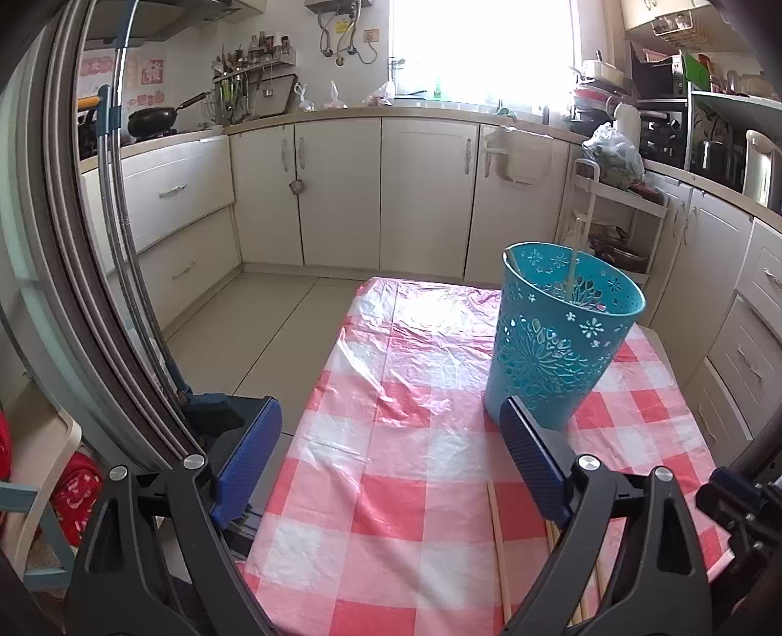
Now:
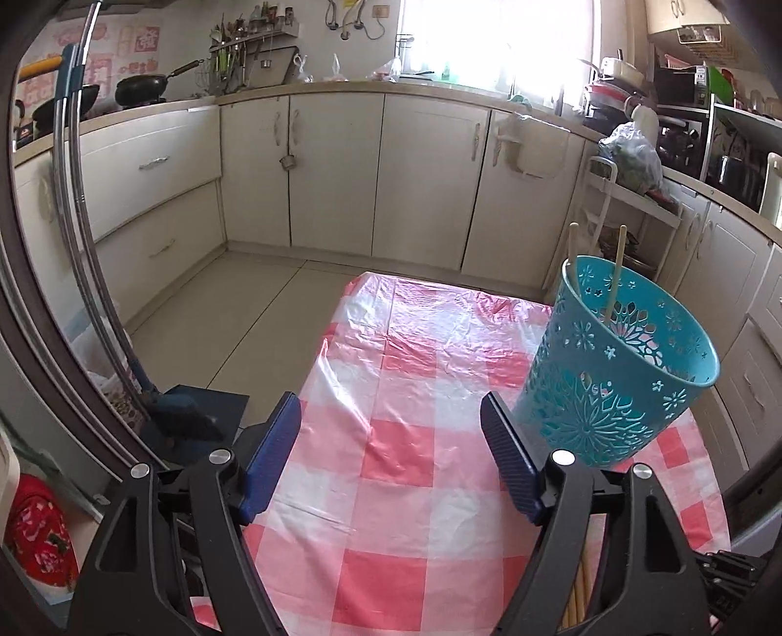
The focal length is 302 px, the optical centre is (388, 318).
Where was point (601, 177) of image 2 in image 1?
[586, 178]
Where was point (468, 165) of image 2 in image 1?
[463, 178]
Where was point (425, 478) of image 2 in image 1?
[423, 422]
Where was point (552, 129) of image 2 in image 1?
[536, 137]
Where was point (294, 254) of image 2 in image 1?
[307, 272]
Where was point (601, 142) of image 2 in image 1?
[584, 144]
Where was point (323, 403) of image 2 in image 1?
[343, 371]
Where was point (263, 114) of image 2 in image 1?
[270, 142]
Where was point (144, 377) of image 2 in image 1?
[179, 378]
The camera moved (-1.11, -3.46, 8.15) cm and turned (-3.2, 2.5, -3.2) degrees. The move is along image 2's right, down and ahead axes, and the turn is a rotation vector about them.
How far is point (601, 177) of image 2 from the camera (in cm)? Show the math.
In image 1: (586, 178)
Lens distortion: too large to triangulate
Depth: about 69.5 cm
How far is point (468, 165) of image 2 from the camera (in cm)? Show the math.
In image 1: (463, 178)
Lens distortion: too large to triangulate
Depth: about 93.6 cm
